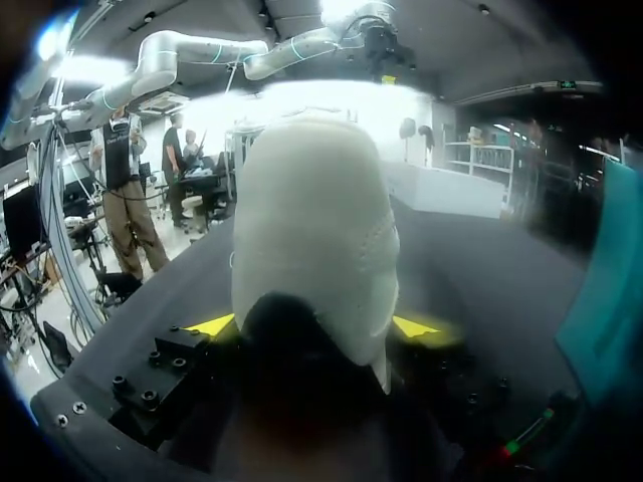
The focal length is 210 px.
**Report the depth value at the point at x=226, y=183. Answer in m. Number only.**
2.336

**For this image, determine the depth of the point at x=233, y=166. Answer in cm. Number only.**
200.3

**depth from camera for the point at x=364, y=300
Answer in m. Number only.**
0.071

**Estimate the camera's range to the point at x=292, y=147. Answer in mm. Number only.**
62

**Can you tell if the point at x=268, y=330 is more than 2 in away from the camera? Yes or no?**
yes

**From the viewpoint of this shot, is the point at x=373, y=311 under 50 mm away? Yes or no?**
no

